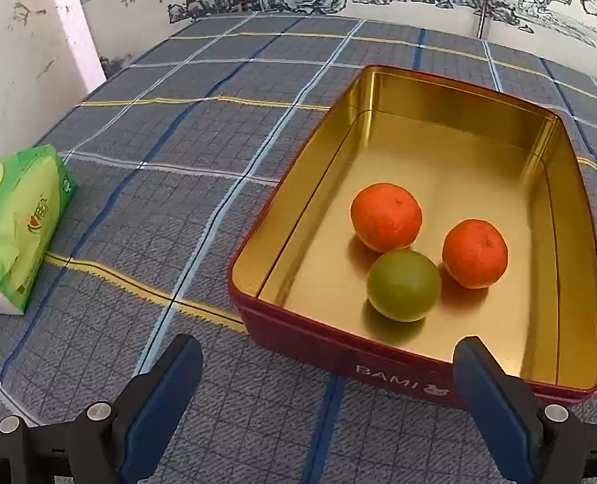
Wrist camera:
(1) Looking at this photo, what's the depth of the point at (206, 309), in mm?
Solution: 195 mm.
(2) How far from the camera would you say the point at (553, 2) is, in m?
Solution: 0.416 m.
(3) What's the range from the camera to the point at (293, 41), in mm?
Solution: 444 mm.
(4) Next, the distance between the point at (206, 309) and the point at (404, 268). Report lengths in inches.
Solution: 4.4 in.
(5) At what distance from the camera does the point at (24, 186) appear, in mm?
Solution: 209 mm.
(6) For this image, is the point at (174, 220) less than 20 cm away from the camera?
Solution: No.
